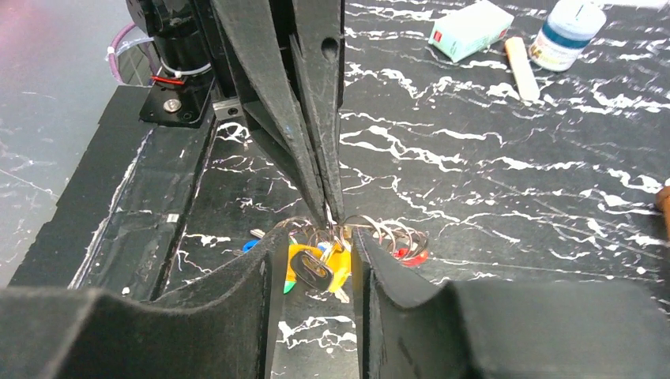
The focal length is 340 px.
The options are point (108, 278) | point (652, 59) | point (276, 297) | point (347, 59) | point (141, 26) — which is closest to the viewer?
point (276, 297)

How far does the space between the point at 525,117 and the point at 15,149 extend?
1.929ft

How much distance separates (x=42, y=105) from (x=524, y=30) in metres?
0.674

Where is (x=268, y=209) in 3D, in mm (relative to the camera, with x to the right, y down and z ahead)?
(-67, 16, 340)

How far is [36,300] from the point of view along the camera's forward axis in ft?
0.106

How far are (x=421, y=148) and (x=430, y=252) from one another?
0.421 ft

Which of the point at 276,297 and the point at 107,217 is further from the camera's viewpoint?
the point at 107,217

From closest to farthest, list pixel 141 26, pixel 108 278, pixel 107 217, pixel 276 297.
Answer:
pixel 276 297
pixel 108 278
pixel 107 217
pixel 141 26

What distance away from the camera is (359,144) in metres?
0.392

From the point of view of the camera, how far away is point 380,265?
0.312 feet

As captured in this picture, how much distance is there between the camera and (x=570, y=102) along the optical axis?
45.8 cm

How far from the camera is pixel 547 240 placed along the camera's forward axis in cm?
34.3

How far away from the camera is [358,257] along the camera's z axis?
0.397ft

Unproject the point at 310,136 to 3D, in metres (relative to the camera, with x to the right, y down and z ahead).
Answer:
(-0.012, -0.026, 0.159)

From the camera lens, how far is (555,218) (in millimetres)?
358

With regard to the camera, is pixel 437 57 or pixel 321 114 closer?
pixel 321 114

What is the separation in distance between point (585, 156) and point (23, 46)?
2.371 ft

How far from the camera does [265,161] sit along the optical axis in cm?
37.1

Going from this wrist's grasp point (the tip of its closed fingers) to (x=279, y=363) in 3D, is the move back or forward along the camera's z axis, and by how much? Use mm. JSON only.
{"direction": "forward", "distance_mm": 120}

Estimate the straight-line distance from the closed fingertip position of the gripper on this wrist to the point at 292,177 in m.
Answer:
0.043

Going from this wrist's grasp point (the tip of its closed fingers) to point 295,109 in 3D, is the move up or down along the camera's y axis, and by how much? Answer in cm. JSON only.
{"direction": "up", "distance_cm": 5.5}

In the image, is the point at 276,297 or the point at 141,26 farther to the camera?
the point at 141,26

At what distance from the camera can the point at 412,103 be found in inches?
17.05

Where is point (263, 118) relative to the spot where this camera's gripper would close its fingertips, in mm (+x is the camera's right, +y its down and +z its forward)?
(-29, -56, 24)

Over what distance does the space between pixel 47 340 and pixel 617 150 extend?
0.539 meters

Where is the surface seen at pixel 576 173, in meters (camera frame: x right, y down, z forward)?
(0.278, -0.023, 0.392)

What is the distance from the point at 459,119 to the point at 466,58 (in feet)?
0.421
